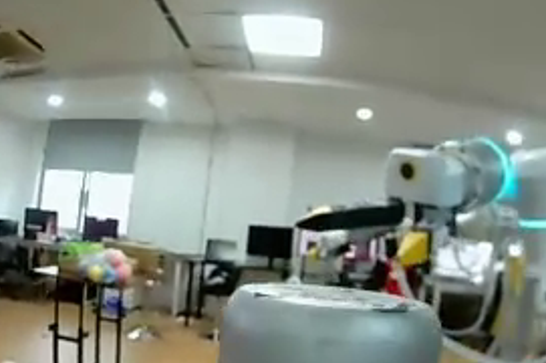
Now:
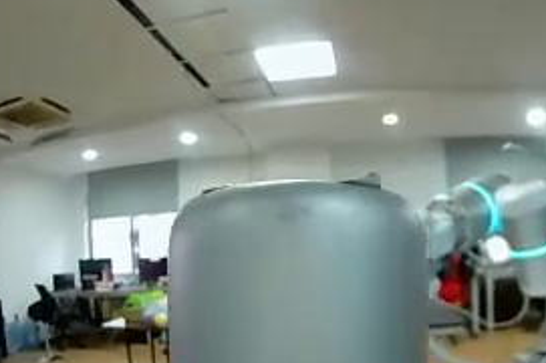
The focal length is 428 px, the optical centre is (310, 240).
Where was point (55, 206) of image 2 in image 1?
[11, 149]
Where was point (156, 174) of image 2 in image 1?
[118, 132]
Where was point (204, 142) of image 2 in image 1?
[172, 106]
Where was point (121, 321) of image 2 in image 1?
[54, 269]
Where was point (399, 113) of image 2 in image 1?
[375, 110]
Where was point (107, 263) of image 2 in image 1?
[53, 215]
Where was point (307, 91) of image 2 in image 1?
[286, 69]
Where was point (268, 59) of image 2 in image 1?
[255, 28]
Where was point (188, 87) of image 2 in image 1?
[167, 44]
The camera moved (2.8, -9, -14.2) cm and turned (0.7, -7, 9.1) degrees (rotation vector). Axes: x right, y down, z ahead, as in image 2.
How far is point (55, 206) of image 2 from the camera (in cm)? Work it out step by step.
Same point in image 1: (11, 149)
Lens distortion: too large to triangulate
Estimated depth ~ 519.2 cm
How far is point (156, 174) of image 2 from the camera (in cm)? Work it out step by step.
Same point in image 1: (118, 132)
Lens distortion: too large to triangulate
Estimated depth ~ 536.3 cm
